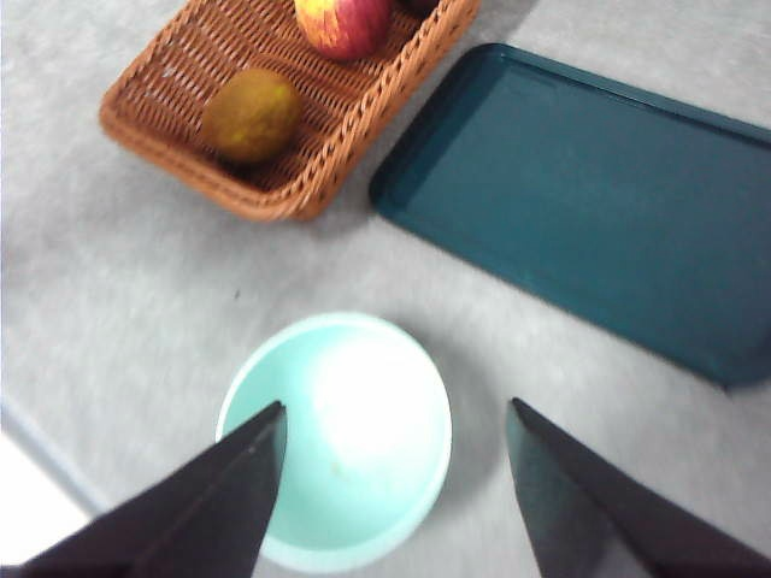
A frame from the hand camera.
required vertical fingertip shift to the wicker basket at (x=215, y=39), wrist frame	99 mm up
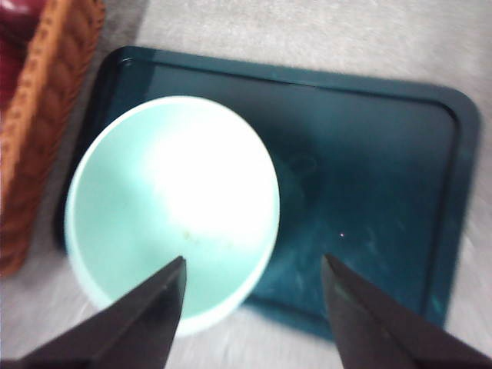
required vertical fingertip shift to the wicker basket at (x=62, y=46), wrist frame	73 mm up
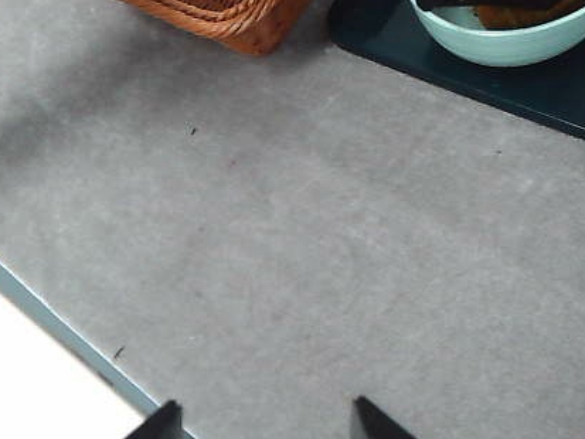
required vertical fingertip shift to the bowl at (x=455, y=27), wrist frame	68 mm up
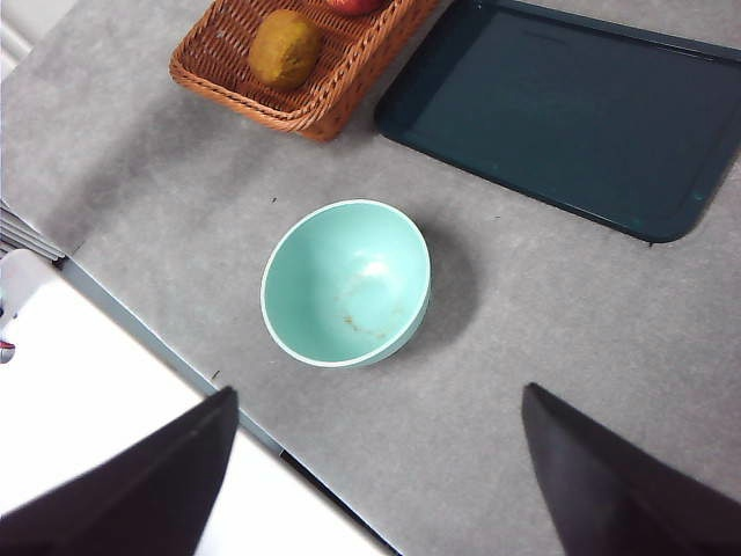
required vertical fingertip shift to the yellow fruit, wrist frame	94 mm up
